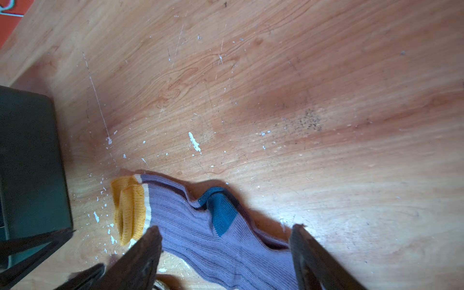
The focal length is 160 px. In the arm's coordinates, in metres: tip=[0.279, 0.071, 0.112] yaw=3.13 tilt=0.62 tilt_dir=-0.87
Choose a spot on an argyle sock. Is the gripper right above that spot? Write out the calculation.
Argyle sock: at (210, 236)
Going straight down, the gripper lands at: (261, 187)
Gap right in the picture: about -0.058 m
Gap up in the picture: about -0.060 m
Picture right, in the arm's axes = (cos(yaw), sin(yaw)) = (cos(3.13), sin(3.13)) = (-1.000, 0.012)
Picture up, in the arm's axes = (-sin(yaw), cos(yaw)) = (-0.012, -1.000)
Move = gap right * picture right + gap up * picture up = -0.058 * (-1.000, 0.012) + (-0.060) * (-0.012, -1.000) = (0.059, 0.059) m
New position = tip + move = (0.279, 0.071) + (0.059, 0.059) = (0.338, 0.130) m
Distance to move = sqrt(0.059^2 + 0.059^2) = 0.083 m
Lined up (within 0.02 m)? 0.083 >= 0.02, so no
